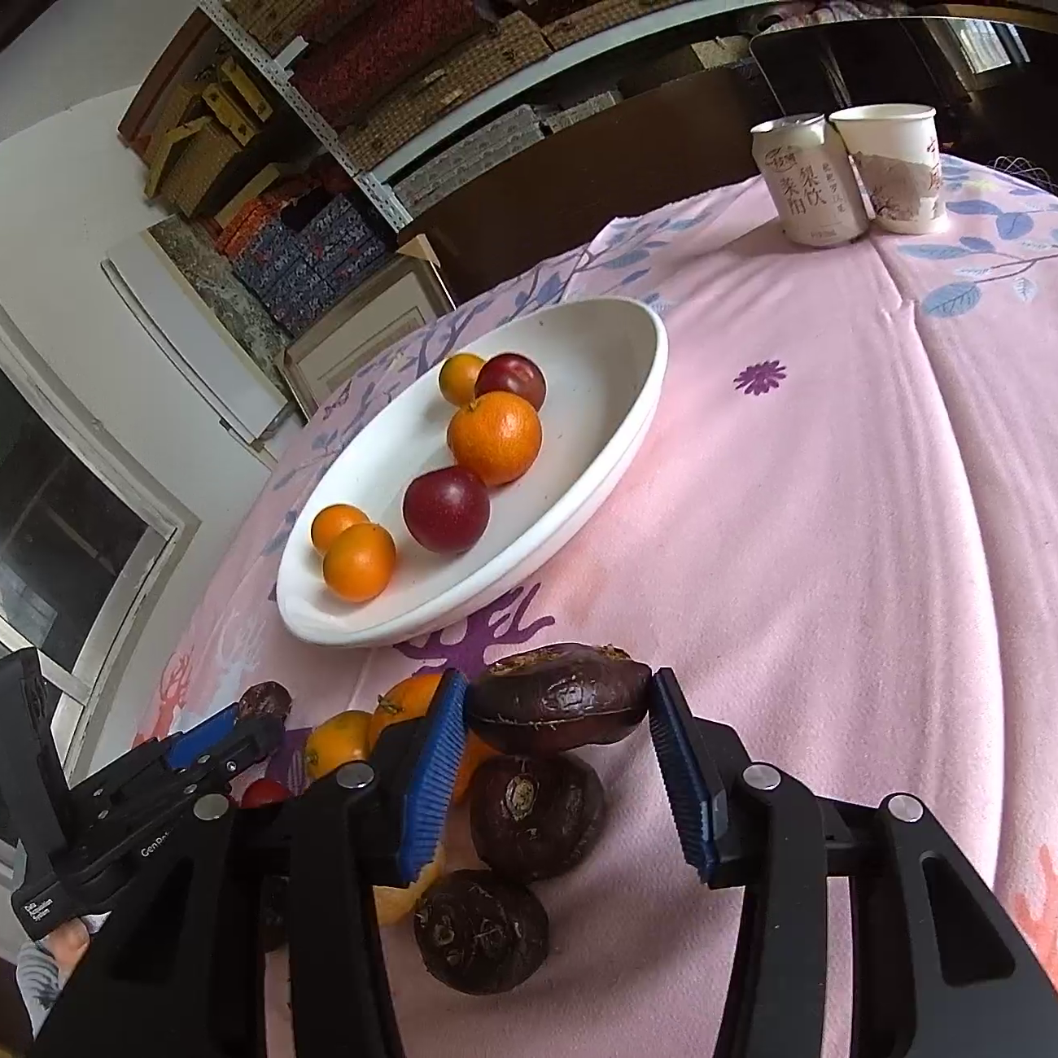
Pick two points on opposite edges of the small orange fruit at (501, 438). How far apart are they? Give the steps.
True size ≈ 4.2 cm
Edges: (461, 408), (533, 462)
Size in pixels = √((533 − 461)² + (462 − 408)²) = 90 px
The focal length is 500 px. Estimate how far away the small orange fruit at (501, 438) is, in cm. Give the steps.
Distance = focal length × true size / size in pixels = 500 × 4.2 / 90 = 23.3 cm
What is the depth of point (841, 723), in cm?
11.0
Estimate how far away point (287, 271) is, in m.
1.185
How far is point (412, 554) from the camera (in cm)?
25.3
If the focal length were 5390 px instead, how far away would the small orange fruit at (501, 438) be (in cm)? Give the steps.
Distance = focal length × true size / size in pixels = 5390 × 4.2 / 90 = 251.5 cm
